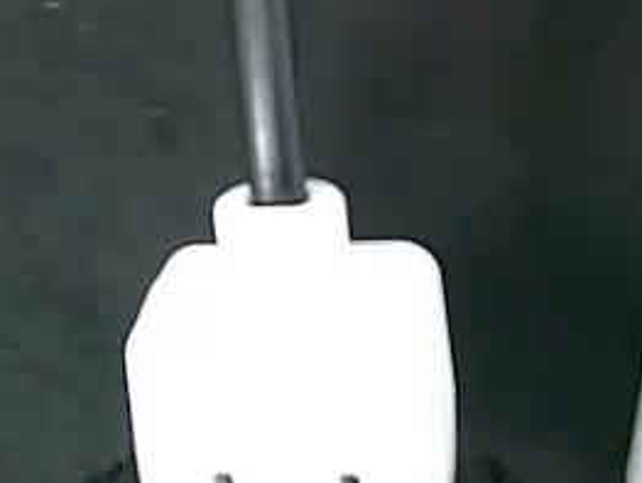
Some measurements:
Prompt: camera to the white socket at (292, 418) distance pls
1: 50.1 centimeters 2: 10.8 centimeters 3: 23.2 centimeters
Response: 2: 10.8 centimeters

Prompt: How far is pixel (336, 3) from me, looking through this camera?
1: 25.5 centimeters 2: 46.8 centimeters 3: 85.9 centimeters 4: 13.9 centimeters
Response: 4: 13.9 centimeters

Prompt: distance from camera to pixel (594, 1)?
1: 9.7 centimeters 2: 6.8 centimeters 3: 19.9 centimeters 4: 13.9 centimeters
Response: 4: 13.9 centimeters

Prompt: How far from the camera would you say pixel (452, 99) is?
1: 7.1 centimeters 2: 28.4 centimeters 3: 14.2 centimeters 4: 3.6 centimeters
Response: 3: 14.2 centimeters

